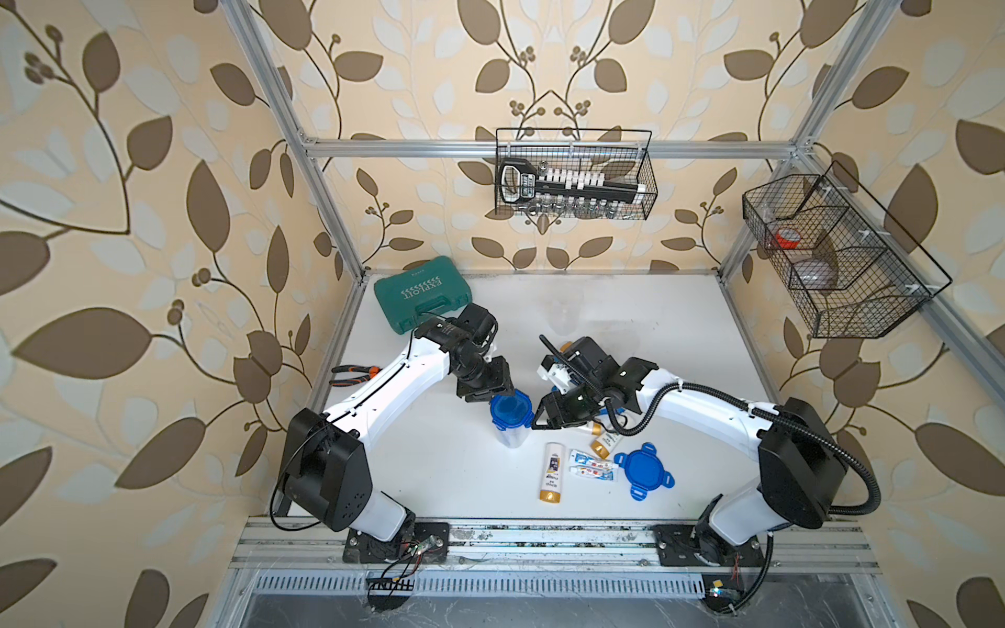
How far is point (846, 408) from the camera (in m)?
0.820
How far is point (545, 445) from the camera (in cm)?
89.2
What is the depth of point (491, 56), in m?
0.805
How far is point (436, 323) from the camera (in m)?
0.611
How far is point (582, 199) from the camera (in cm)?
88.0
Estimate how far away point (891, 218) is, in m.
0.682
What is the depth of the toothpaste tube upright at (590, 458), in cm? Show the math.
Real size ≈ 9.7 cm
Endpoints: (568, 455), (611, 460)
Size in the image = √((611 − 568)² + (460 − 455)²) = 43 px
Focal length ≈ 390 px
Distance = focal length × real size ÷ size in the image = 390 × 9.7 ÷ 43 = 88.0 cm
